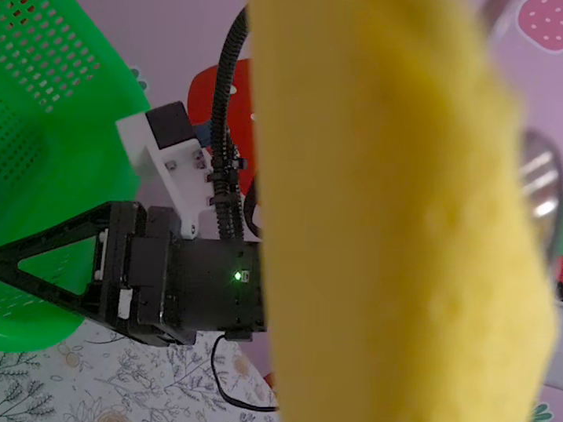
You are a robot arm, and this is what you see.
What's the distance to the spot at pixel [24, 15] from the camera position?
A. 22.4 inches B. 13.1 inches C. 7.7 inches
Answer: A
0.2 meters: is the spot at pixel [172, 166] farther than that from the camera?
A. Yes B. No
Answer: A
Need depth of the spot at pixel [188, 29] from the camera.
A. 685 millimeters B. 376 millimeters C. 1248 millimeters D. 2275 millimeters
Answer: A
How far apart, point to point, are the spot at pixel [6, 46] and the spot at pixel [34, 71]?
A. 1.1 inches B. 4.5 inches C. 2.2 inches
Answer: A
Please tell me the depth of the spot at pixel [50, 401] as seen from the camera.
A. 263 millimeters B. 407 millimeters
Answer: B
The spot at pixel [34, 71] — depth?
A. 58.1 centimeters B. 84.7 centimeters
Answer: A
